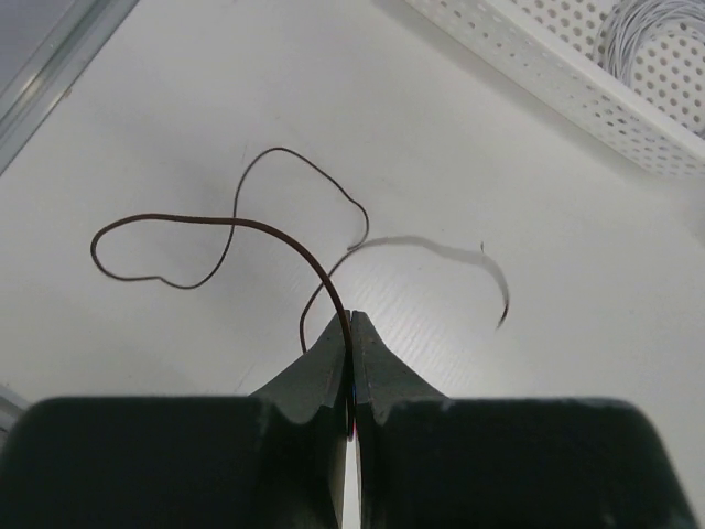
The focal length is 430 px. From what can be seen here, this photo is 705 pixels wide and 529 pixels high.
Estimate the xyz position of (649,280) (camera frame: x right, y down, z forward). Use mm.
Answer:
(247, 3, 331)

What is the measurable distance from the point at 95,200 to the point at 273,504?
0.999 ft

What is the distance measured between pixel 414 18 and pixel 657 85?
7.73 inches

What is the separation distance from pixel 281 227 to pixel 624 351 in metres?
0.286

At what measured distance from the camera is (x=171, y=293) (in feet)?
0.975

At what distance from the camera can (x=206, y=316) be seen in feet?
0.984

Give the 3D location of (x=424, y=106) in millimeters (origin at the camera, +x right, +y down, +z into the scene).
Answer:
(62, -124, 308)

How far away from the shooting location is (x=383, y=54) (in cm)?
30.4

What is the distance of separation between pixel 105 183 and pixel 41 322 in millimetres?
103

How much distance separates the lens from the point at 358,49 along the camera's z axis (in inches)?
11.91

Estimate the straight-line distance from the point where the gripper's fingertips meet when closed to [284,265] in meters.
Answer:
0.161

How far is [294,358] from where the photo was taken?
30.7 cm

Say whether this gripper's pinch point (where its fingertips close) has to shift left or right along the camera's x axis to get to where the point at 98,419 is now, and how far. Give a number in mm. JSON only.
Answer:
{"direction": "left", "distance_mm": 16}

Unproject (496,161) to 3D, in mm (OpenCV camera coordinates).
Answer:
(117, -86, 315)

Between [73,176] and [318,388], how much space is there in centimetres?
28.4

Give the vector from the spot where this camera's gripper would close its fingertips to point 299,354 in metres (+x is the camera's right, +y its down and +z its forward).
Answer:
(-0.028, 0.039, 0.158)

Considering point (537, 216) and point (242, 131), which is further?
point (537, 216)

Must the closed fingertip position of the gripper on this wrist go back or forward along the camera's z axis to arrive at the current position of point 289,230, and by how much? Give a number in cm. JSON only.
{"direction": "forward", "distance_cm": 15.4}

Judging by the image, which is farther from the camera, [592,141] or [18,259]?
[592,141]

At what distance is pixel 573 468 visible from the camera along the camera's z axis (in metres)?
0.029

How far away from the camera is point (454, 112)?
1.019 feet

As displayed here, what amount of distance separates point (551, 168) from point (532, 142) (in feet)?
0.079

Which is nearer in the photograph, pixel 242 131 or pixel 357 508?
pixel 242 131

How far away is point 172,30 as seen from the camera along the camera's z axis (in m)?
0.291

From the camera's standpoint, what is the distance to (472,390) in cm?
32.2
